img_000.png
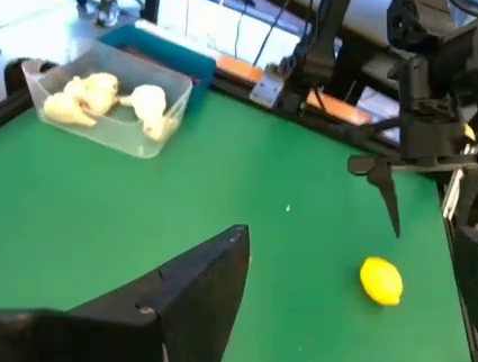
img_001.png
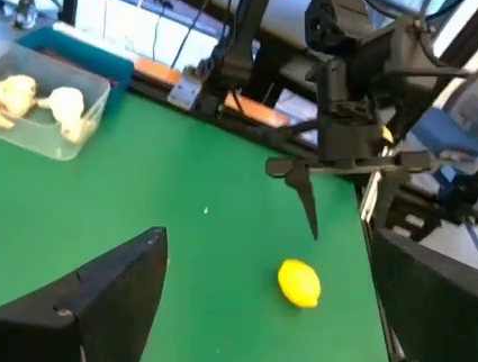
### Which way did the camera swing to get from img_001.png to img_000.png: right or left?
left

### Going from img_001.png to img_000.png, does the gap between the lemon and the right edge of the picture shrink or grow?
shrink

